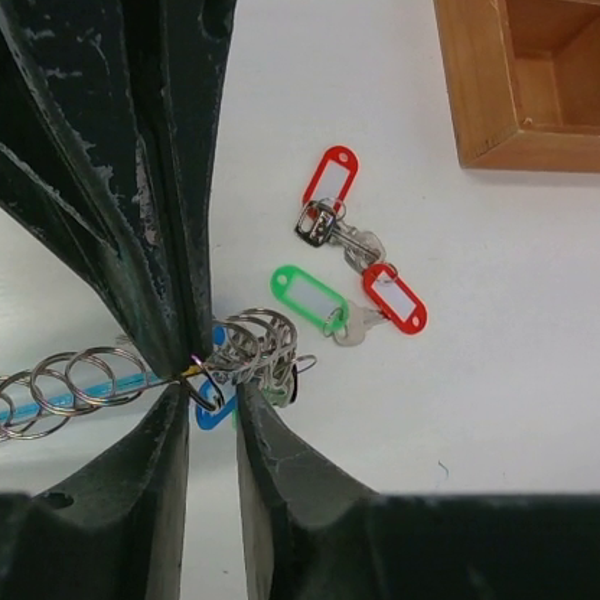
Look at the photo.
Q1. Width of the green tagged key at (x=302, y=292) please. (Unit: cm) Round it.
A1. My estimate is 2 centimetres.

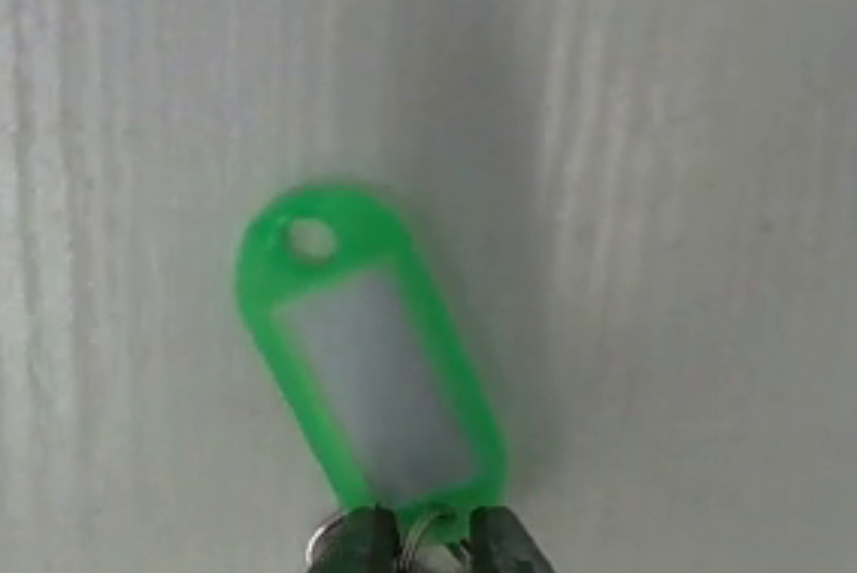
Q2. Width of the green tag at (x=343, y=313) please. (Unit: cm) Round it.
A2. My estimate is 2 centimetres.

